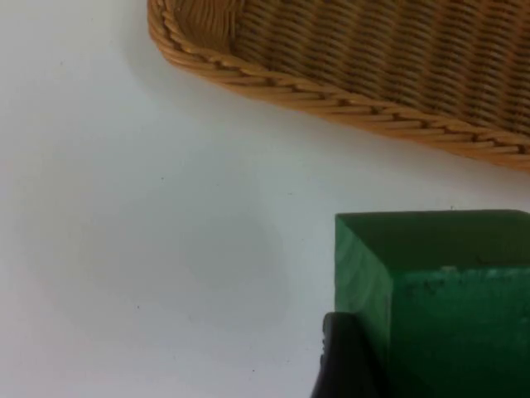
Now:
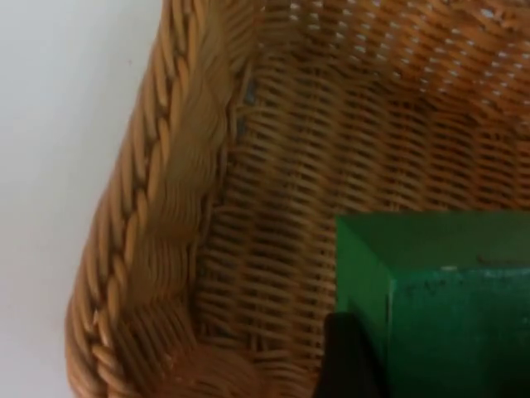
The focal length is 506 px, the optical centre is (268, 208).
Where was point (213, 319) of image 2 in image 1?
[245, 55]
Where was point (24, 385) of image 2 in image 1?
[128, 97]
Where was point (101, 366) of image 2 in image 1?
[166, 21]
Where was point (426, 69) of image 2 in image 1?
out of view
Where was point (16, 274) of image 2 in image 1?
[124, 33]
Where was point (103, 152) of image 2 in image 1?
out of view
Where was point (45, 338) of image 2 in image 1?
[141, 71]
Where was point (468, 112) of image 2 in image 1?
out of view
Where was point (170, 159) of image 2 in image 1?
out of view
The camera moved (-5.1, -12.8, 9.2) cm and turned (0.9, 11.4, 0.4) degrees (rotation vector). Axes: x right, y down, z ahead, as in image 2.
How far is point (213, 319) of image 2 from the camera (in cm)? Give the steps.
Same point in image 1: (245, 55)
Lens distortion: small
Corrected for the turn = (245, 55) rotated by (-0.9, -11.4, -0.4) degrees = (141, 60)
Shift in y = 60 - 319 = -259 px
Pixels from centre = 60 - 208 = -148 px
Depth = (focal length × move down - pixels from centre × move ahead) / shift = (506 × (-12.8) - (-148) × 9.2) / (-259) = (-6476.8 - (-1361.6)) / (-259) = -5115.2 / (-259) = 19.7 cm
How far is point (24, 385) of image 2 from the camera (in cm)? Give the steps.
Same point in image 1: (128, 97)
Lens distortion: small
Corrected for the turn = (128, 97) rotated by (-0.9, -11.4, -0.4) degrees = (12, 98)
Shift in y = 98 - 385 = -287 px
Pixels from centre = 98 - 208 = -110 px
Depth = (focal length × move down - pixels from centre × move ahead) / shift = (506 × (-12.8) - (-110) × 9.2) / (-287) = (-6476.8 - (-1012)) / (-287) = -5464.8 / (-287) = 19.0 cm
